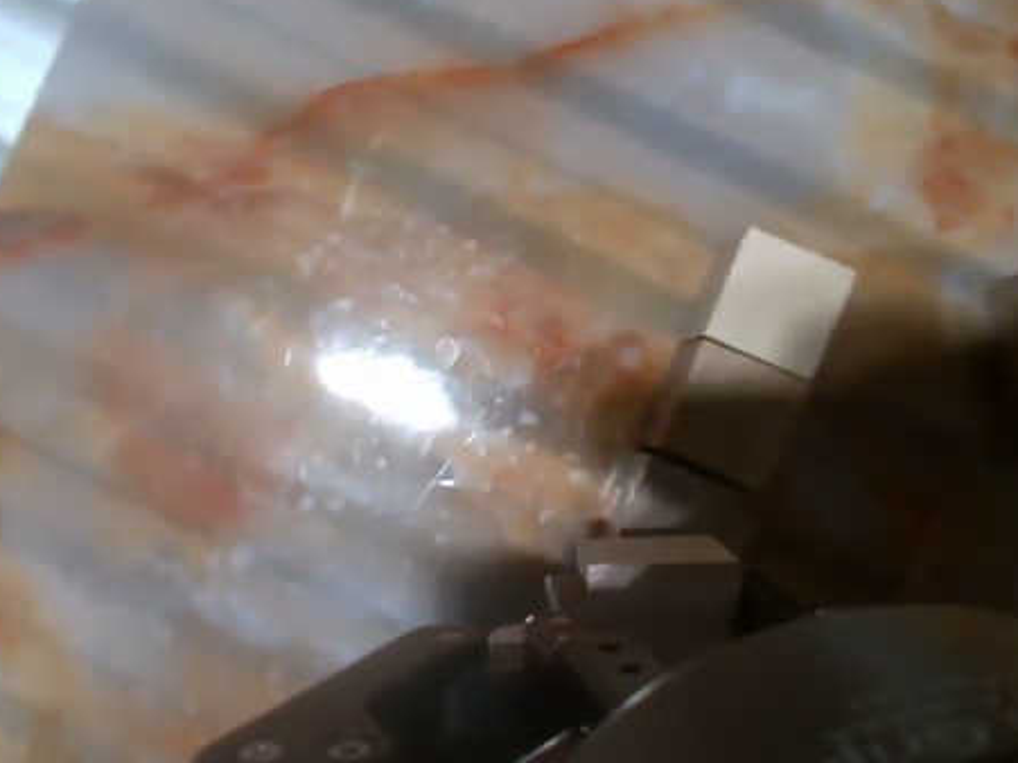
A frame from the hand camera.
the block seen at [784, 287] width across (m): 0.029
